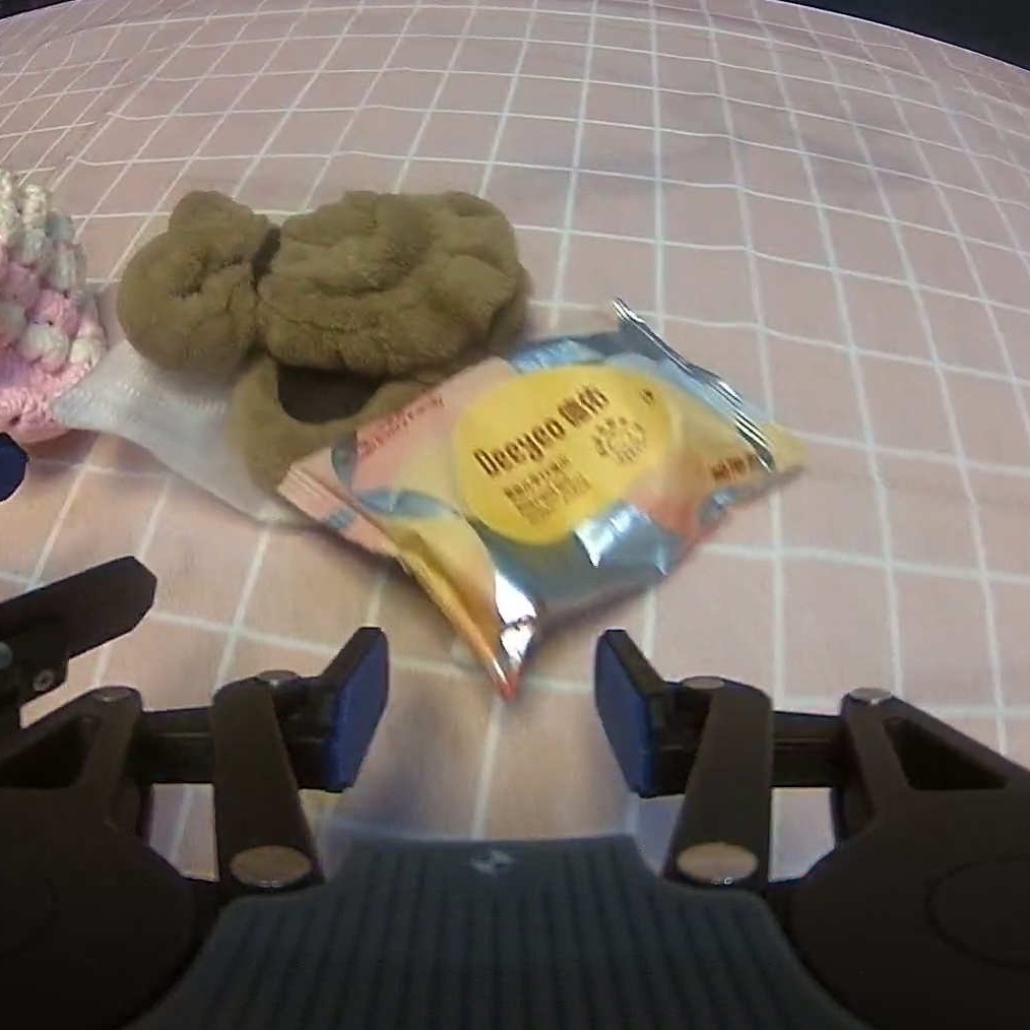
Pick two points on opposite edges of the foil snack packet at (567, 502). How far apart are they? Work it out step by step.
Physical size ≈ 7.8 cm
Edge pixels: (465, 370), (635, 590)
Apparent size = √((635 − 465)² + (590 − 370)²) = 278 px
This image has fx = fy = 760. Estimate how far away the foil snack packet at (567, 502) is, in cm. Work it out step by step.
Depth = focal length × physical size / apparent size = 760 × 7.8 / 278 = 21.3 cm
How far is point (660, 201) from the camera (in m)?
0.315
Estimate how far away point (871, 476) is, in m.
0.235
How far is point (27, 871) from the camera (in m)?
0.048
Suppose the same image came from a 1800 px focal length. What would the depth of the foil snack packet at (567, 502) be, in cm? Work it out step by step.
Depth = focal length × physical size / apparent size = 1800 × 7.8 / 278 = 50.5 cm
